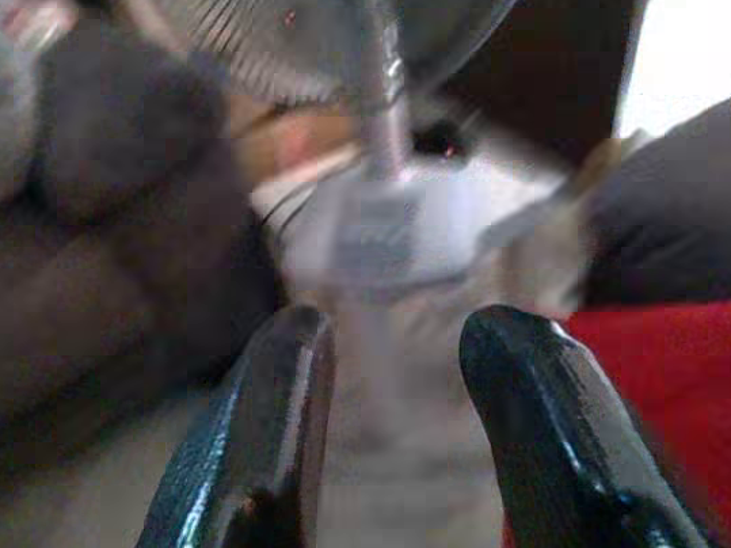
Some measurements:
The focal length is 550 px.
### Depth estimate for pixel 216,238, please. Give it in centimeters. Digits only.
85

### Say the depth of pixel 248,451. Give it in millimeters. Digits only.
60

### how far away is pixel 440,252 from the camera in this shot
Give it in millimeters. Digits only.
647

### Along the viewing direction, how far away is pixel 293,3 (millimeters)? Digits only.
452

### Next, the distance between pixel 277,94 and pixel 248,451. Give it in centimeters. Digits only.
51

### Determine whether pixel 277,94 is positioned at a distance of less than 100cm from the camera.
Yes.

